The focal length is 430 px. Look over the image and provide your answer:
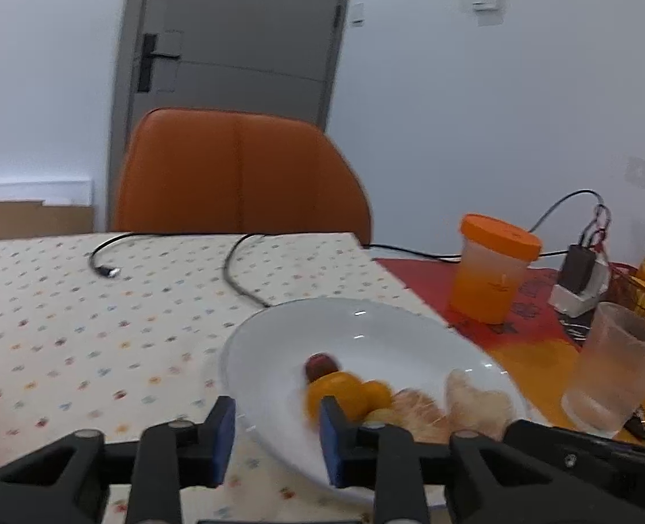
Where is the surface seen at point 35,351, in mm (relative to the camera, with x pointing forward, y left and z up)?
(255, 208, -61)

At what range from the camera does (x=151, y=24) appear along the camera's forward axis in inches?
51.67

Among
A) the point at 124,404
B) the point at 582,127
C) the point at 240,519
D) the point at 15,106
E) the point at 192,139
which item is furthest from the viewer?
the point at 15,106

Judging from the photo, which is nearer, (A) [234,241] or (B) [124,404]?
(B) [124,404]

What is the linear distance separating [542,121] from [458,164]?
0.989 feet

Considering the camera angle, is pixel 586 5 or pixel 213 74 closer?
pixel 586 5

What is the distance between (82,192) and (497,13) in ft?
4.947

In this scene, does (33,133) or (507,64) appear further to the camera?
(33,133)

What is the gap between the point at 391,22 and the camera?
52.39 inches

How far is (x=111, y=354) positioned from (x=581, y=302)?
1.974 feet

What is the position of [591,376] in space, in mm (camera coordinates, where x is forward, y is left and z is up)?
(297, -229, -88)

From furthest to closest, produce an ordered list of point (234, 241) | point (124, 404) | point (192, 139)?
point (192, 139) → point (234, 241) → point (124, 404)

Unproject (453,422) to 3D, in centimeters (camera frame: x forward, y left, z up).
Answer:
(24.9, -8.5, -10.0)

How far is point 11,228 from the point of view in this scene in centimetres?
129.1

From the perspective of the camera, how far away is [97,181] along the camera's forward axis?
1465 millimetres

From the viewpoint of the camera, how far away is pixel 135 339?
297mm

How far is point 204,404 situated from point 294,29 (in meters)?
1.663

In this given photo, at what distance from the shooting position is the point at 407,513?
6.2cm

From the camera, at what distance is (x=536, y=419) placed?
0.299m

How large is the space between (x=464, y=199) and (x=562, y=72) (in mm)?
443

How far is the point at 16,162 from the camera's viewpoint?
1284 millimetres

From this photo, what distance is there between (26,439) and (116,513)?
76 mm

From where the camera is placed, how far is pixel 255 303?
1.280ft
